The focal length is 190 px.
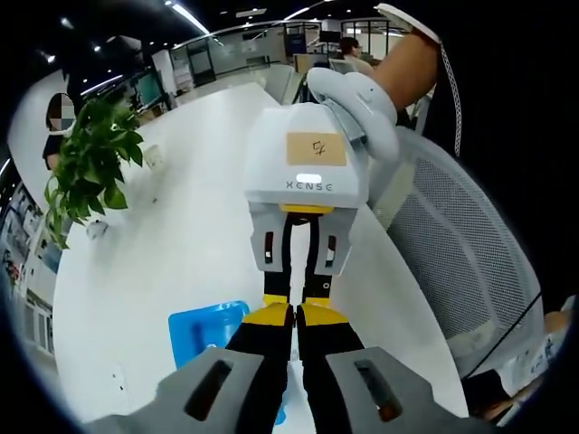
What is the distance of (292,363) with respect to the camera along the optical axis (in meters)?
0.200

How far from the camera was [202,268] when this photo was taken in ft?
0.984

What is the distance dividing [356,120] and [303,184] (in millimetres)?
41

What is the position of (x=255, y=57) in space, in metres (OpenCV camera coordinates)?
(-1.128, -4.842, 4.176)

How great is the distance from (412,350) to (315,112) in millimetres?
309

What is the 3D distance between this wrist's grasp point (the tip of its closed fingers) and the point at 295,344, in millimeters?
152

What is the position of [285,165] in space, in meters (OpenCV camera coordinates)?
(-0.003, -0.022, 0.078)

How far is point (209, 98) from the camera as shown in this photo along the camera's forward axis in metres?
1.093

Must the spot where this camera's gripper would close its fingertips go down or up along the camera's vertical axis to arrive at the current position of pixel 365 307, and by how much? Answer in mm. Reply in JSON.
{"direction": "down", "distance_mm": 72}

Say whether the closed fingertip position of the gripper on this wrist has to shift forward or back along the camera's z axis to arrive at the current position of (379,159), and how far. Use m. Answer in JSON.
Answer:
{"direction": "back", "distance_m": 0.026}

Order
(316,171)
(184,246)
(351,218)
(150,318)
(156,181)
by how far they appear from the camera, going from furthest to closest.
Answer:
(156,181)
(184,246)
(150,318)
(351,218)
(316,171)

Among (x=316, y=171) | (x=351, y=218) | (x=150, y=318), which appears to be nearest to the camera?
(x=316, y=171)

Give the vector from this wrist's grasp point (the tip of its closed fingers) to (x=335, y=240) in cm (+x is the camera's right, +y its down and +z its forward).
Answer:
(3.1, -4.0, 3.7)

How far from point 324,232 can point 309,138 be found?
0.291 ft

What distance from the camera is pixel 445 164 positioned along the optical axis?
22.2cm

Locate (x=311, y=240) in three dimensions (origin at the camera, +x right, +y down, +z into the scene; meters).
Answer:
(0.016, 0.019, 0.162)

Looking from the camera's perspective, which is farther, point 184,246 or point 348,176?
point 184,246

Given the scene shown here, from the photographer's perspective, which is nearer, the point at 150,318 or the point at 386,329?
the point at 386,329

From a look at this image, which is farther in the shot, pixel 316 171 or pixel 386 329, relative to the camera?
pixel 386 329

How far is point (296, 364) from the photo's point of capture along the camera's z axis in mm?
199

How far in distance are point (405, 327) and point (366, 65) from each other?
1.817 metres

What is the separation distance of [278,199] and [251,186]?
13mm

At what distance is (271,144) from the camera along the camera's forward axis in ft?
0.263

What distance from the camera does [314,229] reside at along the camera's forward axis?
157mm

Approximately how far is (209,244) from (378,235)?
1.007 feet

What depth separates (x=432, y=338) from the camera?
0.610ft

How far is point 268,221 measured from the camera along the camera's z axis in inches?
5.96
